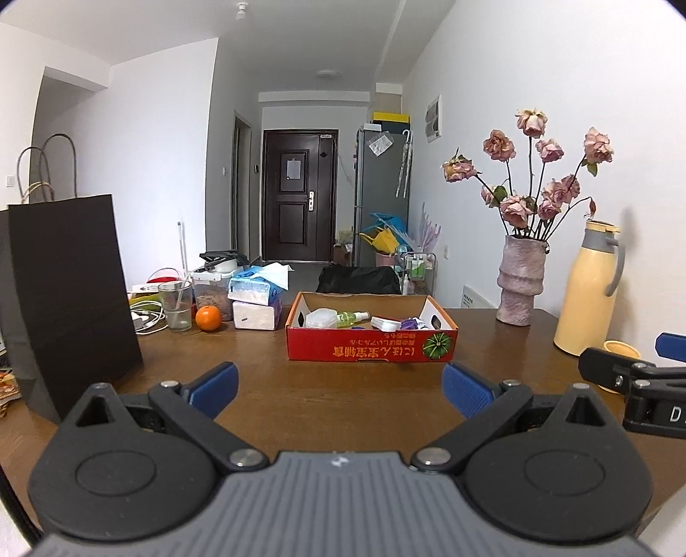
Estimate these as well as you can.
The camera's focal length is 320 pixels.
### Find the real distance, not the image one, between the wooden table at (335, 394) and the red cardboard box at (372, 343). Roughly is fine.
13 centimetres

### The black paper bag at (73, 291) is how far from the camera? Roughly is fine.
37 centimetres

### Distance of the surface at (384, 338) from the lens? Roughly is fine.
59 centimetres

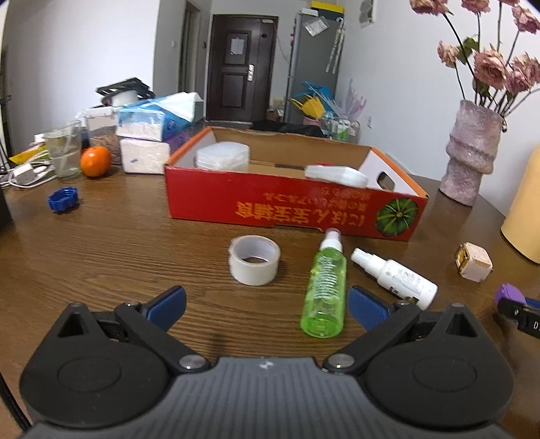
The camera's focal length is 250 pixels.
### Find the real distance, not the image one, between the surface at (276, 253) and the white bottle at (337, 174). Roughly is fine.
9 centimetres

### The white bottle at (337, 174) is how far from the camera? Roughly is fine.
23 centimetres

### Distance of the surface at (266, 57) from the lens? Roughly is fine.
390 centimetres

